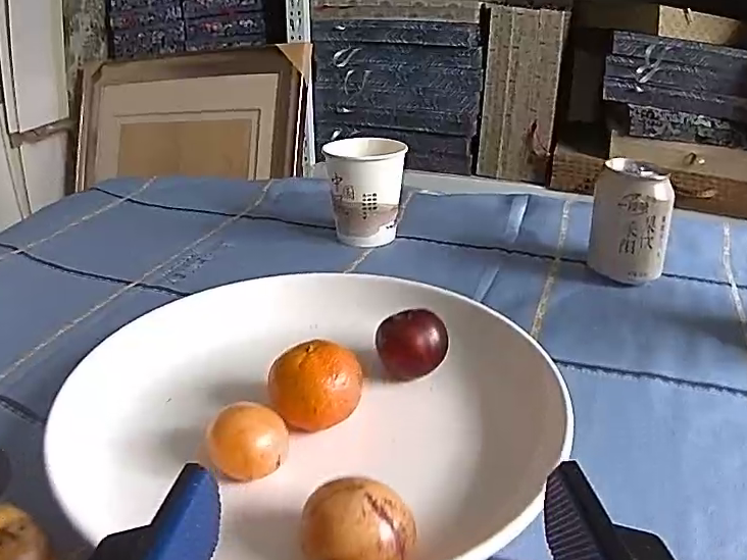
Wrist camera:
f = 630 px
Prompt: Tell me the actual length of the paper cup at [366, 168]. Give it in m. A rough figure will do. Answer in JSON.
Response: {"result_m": 0.10}

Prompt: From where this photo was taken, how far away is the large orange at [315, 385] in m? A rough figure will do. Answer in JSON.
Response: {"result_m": 0.30}

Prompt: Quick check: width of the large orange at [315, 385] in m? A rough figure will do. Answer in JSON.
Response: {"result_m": 0.05}

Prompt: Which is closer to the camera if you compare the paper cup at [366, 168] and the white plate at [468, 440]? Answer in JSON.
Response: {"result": "white plate"}

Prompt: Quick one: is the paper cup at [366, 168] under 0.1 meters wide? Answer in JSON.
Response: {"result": true}

